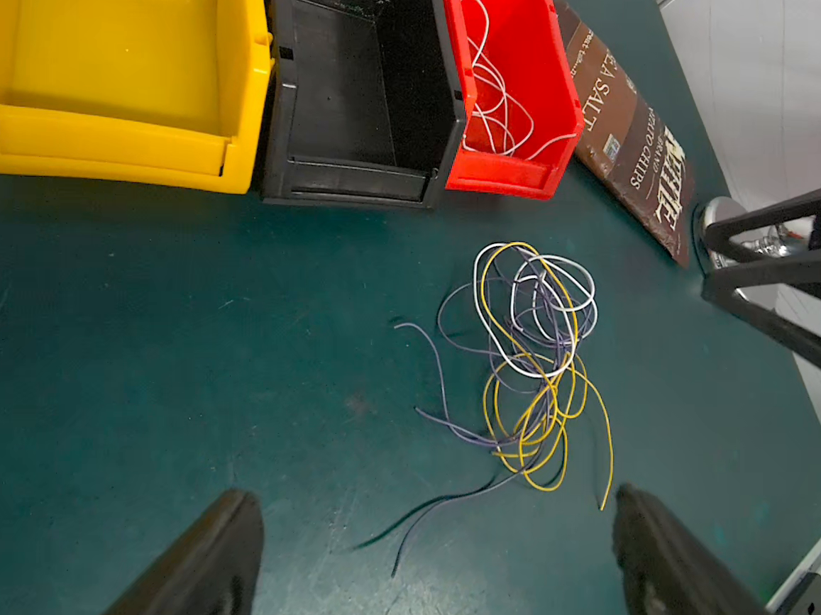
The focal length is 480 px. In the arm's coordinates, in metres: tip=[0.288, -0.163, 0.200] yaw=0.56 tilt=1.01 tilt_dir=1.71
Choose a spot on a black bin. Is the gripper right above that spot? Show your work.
Black bin: at (367, 101)
Where the gripper would land: (233, 492)
Offset right in the picture ≈ 0.056 m
Offset up in the picture ≈ 0.252 m
Picture right, in the arm's axes = (cos(yaw), sin(yaw)) = (cos(0.56), sin(0.56)) = (0.847, 0.531)
Picture up, in the arm's axes = (-sin(yaw), cos(yaw)) = (-0.531, 0.847)
Move = offset right × picture right + offset up × picture up = 0.056 × (0.847, 0.531) + 0.252 × (-0.531, 0.847) = (-0.086, 0.243) m
Target = tip + move = (0.288, -0.163) + (-0.086, 0.243) = (0.202, 0.080) m
Length of the move = √((-0.086)² + 0.243²) = 0.258 m
Lined up (within 0.02 m)? 0.258 ≥ 0.02, so no
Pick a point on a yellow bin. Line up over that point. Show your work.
Yellow bin: at (97, 3)
Where the gripper would land: (233, 492)
Offset right in the picture ≈ -0.114 m
Offset up in the picture ≈ 0.242 m
Picture right, in the arm's axes = (cos(yaw), sin(yaw)) = (cos(0.56), sin(0.56)) = (0.847, 0.531)
Picture up, in the arm's axes = (-sin(yaw), cos(yaw)) = (-0.531, 0.847)
Move = offset right × picture right + offset up × picture up = -0.114 × (0.847, 0.531) + 0.242 × (-0.531, 0.847) = (-0.225, 0.144) m
Target = tip + move = (0.288, -0.163) + (-0.225, 0.144) = (0.063, -0.019) m
Length of the move = √((-0.225)² + 0.144²) = 0.267 m
Lined up before moving (within 0.02 m)? 0.267 ≥ 0.02, so no
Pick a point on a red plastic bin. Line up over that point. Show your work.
Red plastic bin: at (527, 54)
Where the gripper would land: (233, 492)
Offset right in the picture ≈ 0.188 m
Offset up in the picture ≈ 0.328 m
Picture right, in the arm's axes = (cos(yaw), sin(yaw)) = (cos(0.56), sin(0.56)) = (0.847, 0.531)
Picture up, in the arm's axes = (-sin(yaw), cos(yaw)) = (-0.531, 0.847)
Move = offset right × picture right + offset up × picture up = 0.188 × (0.847, 0.531) + 0.328 × (-0.531, 0.847) = (-0.015, 0.378) m
Target = tip + move = (0.288, -0.163) + (-0.015, 0.378) = (0.273, 0.215) m
Length of the move = √((-0.015)² + 0.378²) = 0.378 m
Lined up before moving (within 0.02 m)? 0.378 ≥ 0.02, so no
